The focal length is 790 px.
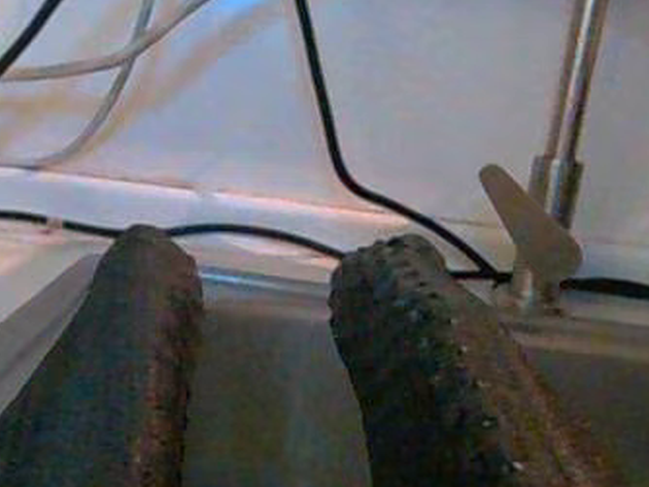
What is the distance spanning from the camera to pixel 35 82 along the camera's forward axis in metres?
0.487

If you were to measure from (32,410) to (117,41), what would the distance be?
454 mm

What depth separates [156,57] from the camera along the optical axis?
48.8 centimetres

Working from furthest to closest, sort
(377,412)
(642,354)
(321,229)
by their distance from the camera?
(321,229)
(642,354)
(377,412)

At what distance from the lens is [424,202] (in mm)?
519

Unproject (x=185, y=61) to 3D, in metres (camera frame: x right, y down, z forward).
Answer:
(-0.089, -0.117, 0.490)

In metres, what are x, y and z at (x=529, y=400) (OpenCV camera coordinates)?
(0.017, 0.014, 0.071)

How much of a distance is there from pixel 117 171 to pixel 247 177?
88mm

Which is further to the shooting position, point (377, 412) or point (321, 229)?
point (321, 229)

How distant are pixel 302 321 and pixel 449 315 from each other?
1.127ft

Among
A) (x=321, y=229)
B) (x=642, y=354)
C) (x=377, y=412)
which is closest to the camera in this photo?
(x=377, y=412)

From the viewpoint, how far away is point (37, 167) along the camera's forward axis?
19.89 inches

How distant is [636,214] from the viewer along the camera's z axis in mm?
533

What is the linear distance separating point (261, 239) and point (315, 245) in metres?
0.035

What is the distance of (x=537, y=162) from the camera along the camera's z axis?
46.8cm

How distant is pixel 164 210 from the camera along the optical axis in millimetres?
504

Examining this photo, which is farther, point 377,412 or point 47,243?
point 47,243

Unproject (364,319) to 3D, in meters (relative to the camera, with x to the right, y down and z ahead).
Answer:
(0.004, 0.009, 0.094)

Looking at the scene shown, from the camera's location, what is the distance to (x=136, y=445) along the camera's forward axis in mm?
63

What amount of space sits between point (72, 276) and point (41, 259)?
39mm

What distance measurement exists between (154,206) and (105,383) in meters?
0.447

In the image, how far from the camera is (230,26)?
48.6cm
